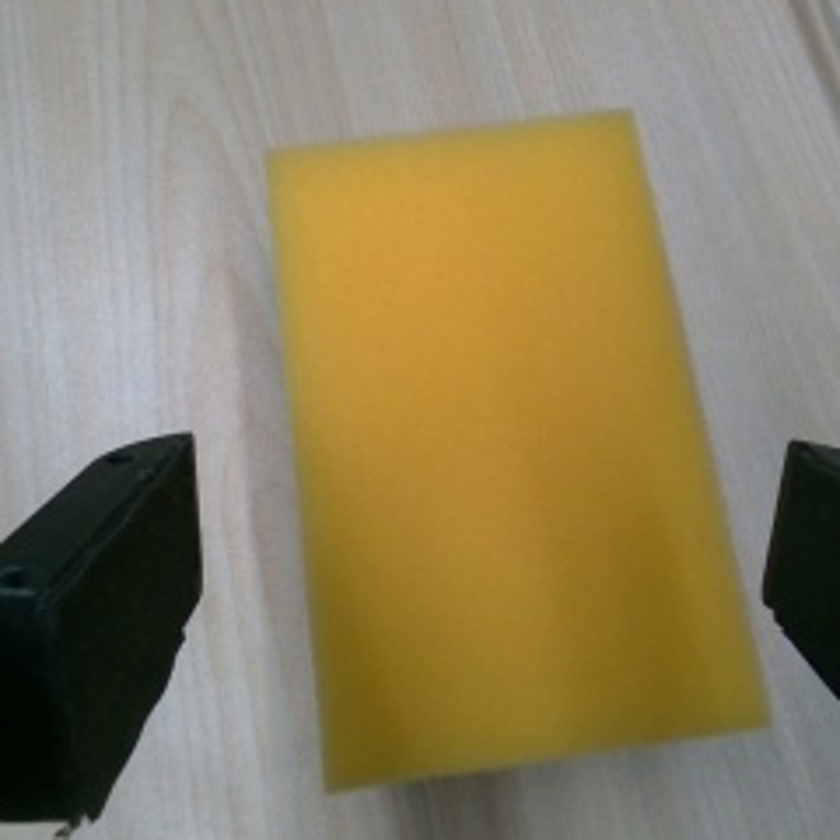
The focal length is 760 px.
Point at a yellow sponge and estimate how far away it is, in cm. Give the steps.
Position in the image: (530, 635)
Edge pixels: (467, 131), (547, 756)
Span in pixels = sqrt((547 - 467)^2 + (756 - 131)^2) = 630 px
Real span: about 10.8 cm
Distance from the camera = focal length * real span / span in pixels = 760 * 10.8 / 630 = 13.0 cm
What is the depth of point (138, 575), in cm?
7.6
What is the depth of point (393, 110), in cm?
18.1
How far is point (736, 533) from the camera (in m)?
0.157
